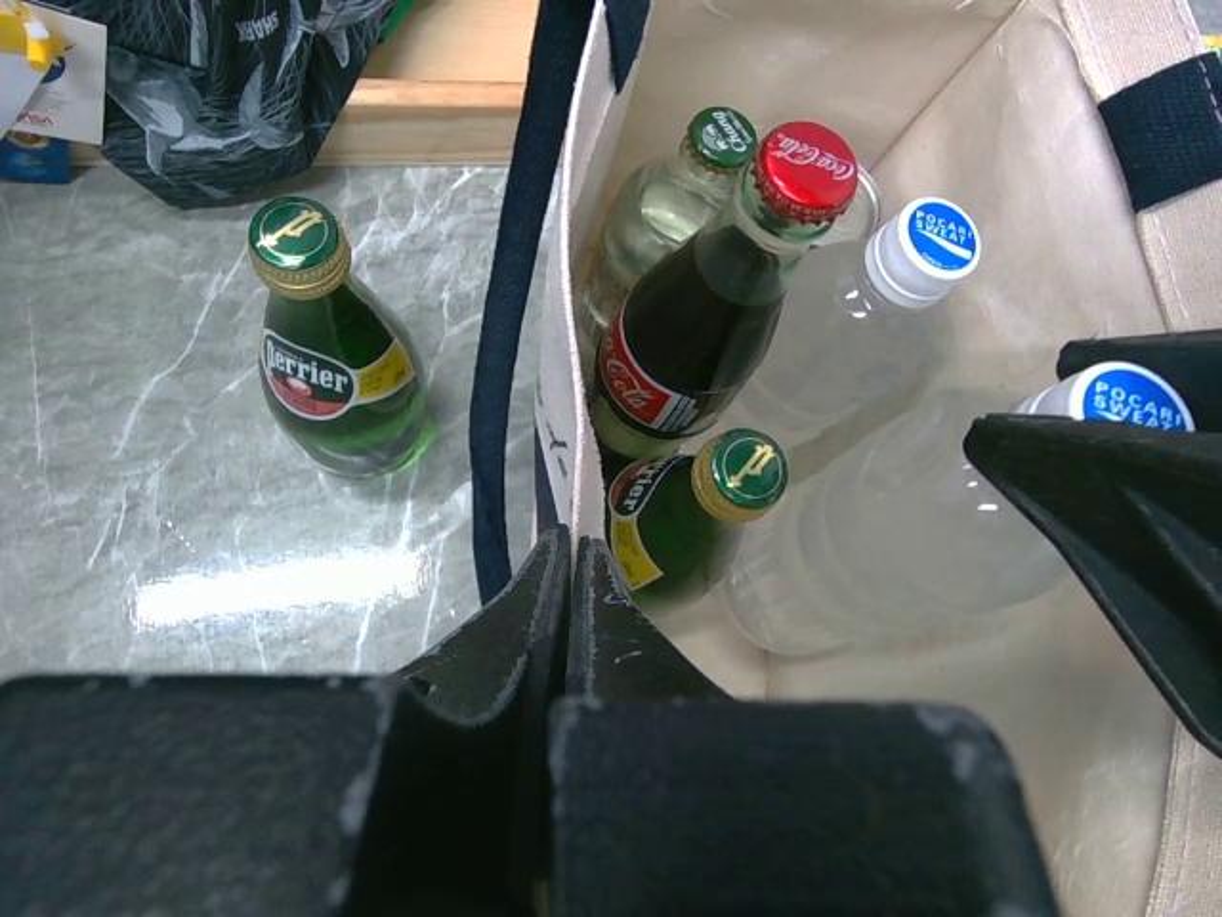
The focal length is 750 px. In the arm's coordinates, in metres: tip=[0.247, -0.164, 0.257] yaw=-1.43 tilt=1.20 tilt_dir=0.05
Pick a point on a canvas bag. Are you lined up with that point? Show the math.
Canvas bag: at (961, 100)
Going straight down, the gripper lands at: (489, 640)
Error right in the picture: about 0.155 m
Error up in the picture: about 0.194 m
Picture right, in the arm's axes = (cos(yaw), sin(yaw)) = (cos(-1.43), sin(-1.43)) = (0.140, -0.990)
Picture up, in the arm's axes = (-sin(yaw), cos(yaw)) = (0.990, 0.140)
Move = error right * picture right + error up * picture up = 0.155 * (0.140, -0.990) + 0.194 * (0.990, 0.140) = (0.214, -0.126) m
Target = tip + move = (0.247, -0.164) + (0.214, -0.126) = (0.461, -0.290) m
Distance to move = sqrt(0.214^2 + (-0.126)^2) = 0.248 m
Lined up (within 0.02 m)? 0.248 >= 0.02, so no
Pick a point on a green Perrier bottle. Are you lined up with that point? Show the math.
Green Perrier bottle: at (337, 363)
Going straight down, the gripper lands at: (489, 640)
Error right in the picture: about -0.070 m
Error up in the picture: about 0.087 m
Picture right, in the arm's axes = (cos(yaw), sin(yaw)) = (cos(-1.43), sin(-1.43)) = (0.140, -0.990)
Picture up, in the arm's axes = (-sin(yaw), cos(yaw)) = (0.990, 0.140)
Move = error right * picture right + error up * picture up = -0.070 * (0.140, -0.990) + 0.087 * (0.990, 0.140) = (0.076, 0.081) m
Target = tip + move = (0.247, -0.164) + (0.076, 0.081) = (0.323, -0.083) m
Distance to move = sqrt(0.076^2 + 0.081^2) = 0.111 m
Lined up (within 0.02 m)? 0.111 >= 0.02, so no
